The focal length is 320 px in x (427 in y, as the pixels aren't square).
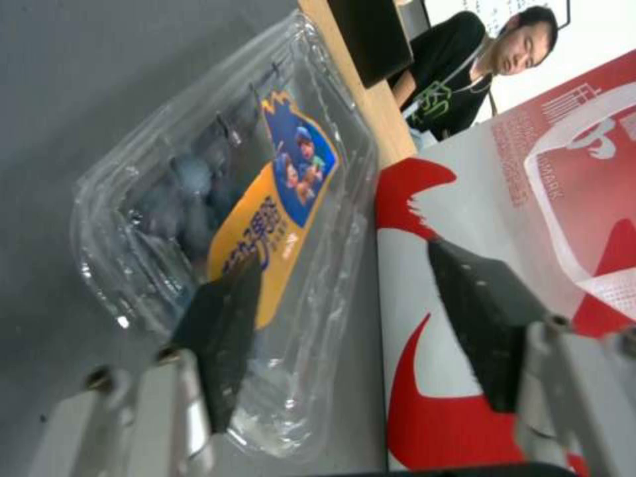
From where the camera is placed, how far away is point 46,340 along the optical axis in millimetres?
99

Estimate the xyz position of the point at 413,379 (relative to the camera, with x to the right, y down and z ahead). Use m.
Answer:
(0.082, 0.086, 0.273)

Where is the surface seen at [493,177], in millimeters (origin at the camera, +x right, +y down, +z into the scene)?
(164, -46, 299)

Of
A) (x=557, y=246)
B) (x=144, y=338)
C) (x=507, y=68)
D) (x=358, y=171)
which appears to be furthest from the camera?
(x=507, y=68)

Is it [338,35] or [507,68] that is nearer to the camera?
[338,35]

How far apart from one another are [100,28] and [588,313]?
300 millimetres

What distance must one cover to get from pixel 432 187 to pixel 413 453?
0.631ft

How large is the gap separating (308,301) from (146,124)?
12.7 centimetres

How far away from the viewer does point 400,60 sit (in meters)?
0.459

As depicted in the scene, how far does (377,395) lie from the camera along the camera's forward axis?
0.282m

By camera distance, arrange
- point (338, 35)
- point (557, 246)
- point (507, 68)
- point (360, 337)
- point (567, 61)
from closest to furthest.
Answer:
point (557, 246), point (360, 337), point (338, 35), point (507, 68), point (567, 61)

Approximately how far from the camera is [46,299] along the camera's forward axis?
0.330 ft

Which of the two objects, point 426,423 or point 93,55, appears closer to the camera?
point 93,55

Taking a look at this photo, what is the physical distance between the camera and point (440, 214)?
315 mm

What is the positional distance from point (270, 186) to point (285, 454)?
0.351 ft

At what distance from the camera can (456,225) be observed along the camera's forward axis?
0.980 ft

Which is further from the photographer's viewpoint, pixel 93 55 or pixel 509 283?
pixel 93 55

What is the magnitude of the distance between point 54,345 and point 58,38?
8.6 cm

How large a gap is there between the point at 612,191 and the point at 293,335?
9.39 inches

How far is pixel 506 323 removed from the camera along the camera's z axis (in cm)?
8.1

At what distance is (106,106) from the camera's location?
0.433ft

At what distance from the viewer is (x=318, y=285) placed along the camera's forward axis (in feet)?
0.788

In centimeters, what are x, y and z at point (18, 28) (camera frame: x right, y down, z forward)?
(-10.2, -5.6, 11.1)
